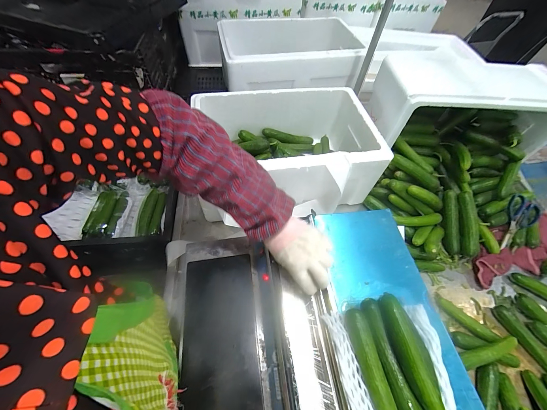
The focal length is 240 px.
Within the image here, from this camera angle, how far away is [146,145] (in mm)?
274

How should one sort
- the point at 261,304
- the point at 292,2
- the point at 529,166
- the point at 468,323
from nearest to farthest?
the point at 261,304 < the point at 468,323 < the point at 292,2 < the point at 529,166

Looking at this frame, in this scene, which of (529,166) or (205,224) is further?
(529,166)

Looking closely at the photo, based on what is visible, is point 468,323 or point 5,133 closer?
point 5,133

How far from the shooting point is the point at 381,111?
2.167ft

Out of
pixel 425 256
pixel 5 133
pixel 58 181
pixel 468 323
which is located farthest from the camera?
pixel 425 256

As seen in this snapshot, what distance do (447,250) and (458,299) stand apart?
12.3 cm

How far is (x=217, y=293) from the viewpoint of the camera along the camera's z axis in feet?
1.460

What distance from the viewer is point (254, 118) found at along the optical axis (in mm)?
733

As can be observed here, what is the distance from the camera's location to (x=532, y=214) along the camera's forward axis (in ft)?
2.107

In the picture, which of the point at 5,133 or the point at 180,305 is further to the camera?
the point at 180,305

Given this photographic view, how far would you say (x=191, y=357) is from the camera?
0.377m

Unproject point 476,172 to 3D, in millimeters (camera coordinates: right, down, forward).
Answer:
(591, -96, 695)

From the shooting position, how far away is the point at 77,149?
0.694 ft

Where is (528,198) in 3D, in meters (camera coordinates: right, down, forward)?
(0.713, -0.018, 0.667)

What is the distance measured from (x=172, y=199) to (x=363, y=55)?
71.9cm

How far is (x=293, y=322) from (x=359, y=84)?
0.766 m

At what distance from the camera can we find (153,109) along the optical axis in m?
0.280

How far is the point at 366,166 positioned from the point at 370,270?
0.248 m

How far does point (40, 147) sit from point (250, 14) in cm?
100.6

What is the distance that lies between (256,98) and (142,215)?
0.457 m

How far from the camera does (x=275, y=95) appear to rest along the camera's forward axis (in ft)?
2.214

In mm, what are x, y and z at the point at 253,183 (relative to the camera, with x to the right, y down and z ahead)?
(-30, -33, 356)
